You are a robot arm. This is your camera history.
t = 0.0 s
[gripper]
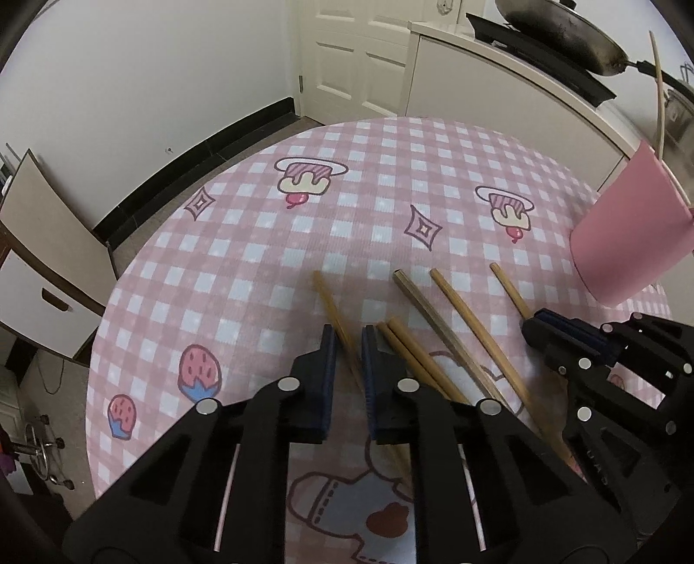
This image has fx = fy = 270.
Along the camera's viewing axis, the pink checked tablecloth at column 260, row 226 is 15.8 cm out.
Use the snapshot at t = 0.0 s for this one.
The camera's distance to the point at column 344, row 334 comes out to 12.8 cm.
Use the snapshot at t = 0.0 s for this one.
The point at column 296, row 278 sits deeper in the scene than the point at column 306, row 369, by 5.2 cm.
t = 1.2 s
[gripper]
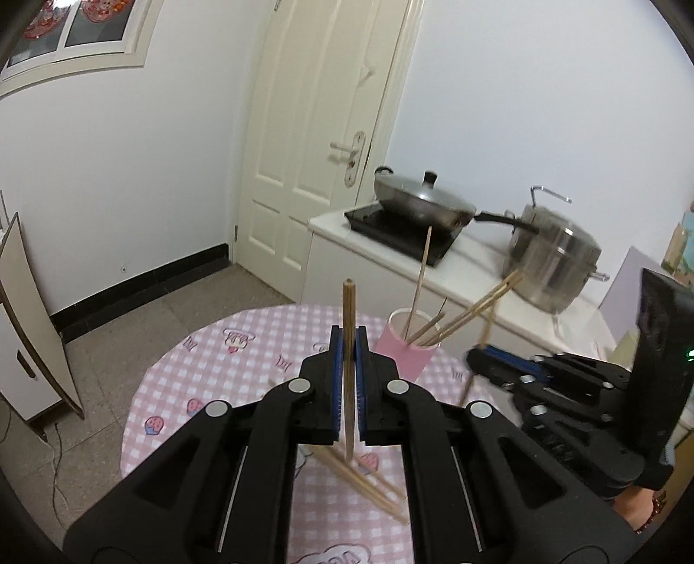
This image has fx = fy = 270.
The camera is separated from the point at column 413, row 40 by 76.5 cm.
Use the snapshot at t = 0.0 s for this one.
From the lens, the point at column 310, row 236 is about 15.6 cm away.
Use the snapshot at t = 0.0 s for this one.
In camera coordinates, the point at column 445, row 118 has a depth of 41.2 cm.
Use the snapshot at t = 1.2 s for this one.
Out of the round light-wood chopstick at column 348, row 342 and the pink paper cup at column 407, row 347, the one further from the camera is the pink paper cup.
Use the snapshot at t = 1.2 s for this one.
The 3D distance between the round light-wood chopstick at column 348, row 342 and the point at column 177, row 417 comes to 30.3 cm.
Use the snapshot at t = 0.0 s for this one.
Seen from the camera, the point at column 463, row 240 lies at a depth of 15.9 cm.
